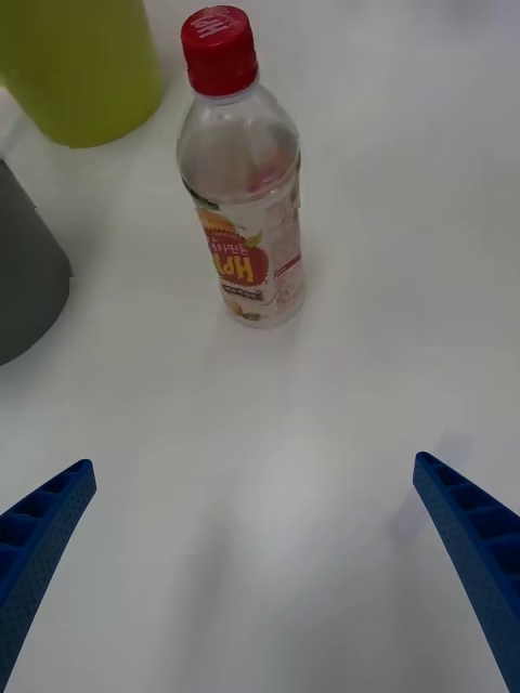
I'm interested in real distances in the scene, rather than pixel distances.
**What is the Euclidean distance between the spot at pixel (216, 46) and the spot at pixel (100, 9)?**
29.5cm

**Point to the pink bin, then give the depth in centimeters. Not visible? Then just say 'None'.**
None

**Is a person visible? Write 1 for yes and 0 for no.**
0

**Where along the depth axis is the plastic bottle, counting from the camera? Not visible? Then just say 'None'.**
21.7cm

